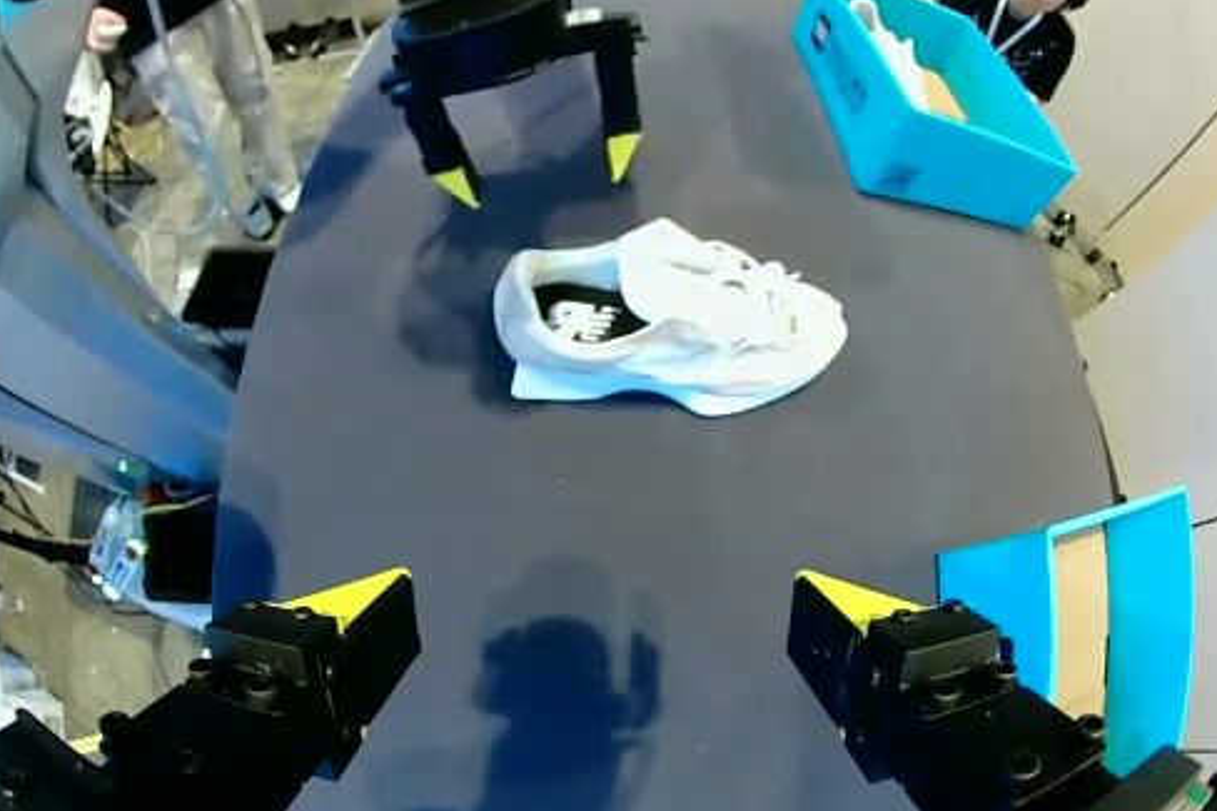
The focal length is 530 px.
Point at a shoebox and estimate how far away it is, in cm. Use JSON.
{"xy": [978, 150], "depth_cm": 43.7}
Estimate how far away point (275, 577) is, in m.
0.35
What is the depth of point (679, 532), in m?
0.39
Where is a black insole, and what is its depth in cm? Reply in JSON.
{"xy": [584, 313], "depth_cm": 40.5}
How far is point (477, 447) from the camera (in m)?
0.41
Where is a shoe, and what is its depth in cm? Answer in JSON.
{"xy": [657, 310], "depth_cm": 35.6}
